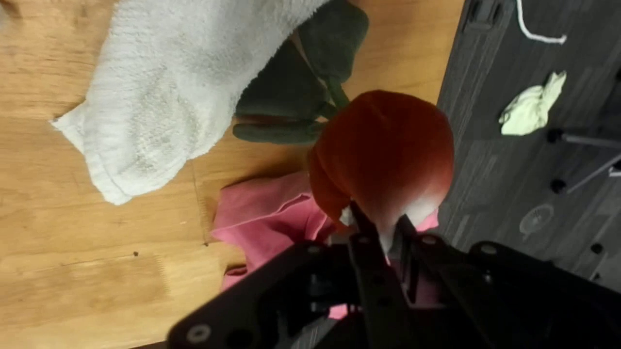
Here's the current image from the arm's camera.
<question>In photo terms, if a rope tied to the white towel near column 165, row 96 is pulled leftwards, does the white towel near column 165, row 96 move toward the centre or away from the centre?</question>
<answer>away from the centre</answer>
<question>Turning the picture 90 degrees anticlockwise into portrait, which half would hold the white towel near column 165, row 96, the top or bottom?</question>
<answer>bottom</answer>
